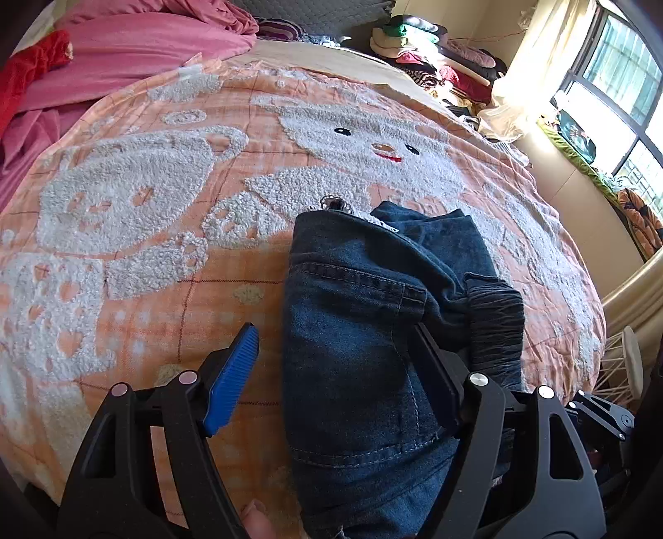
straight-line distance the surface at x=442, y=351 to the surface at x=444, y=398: 0.022 m.
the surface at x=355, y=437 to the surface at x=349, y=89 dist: 0.671 m.
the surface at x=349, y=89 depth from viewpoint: 0.527 m.
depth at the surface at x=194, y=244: 0.168 m.
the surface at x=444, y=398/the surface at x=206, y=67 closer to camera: The surface at x=444, y=398.
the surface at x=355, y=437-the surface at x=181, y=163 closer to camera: The surface at x=355, y=437.
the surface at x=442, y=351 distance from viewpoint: 0.089 m.
